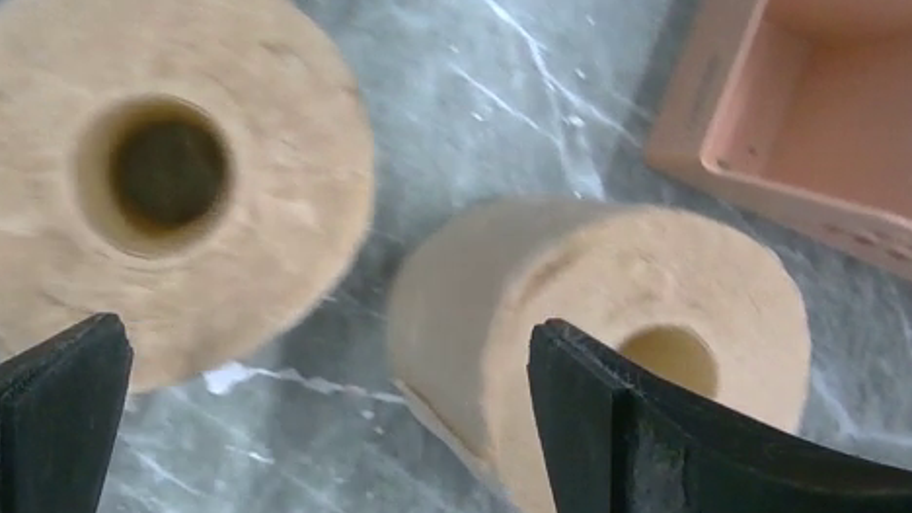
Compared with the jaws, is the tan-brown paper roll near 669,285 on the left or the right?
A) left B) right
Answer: B) right
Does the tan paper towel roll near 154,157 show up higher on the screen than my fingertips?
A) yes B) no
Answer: A) yes
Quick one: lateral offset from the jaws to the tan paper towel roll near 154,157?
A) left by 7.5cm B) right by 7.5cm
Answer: A) left by 7.5cm
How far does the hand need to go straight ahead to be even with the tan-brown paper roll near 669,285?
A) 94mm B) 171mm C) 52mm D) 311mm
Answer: C) 52mm
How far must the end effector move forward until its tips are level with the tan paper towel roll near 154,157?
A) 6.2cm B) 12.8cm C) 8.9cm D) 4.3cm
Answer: B) 12.8cm
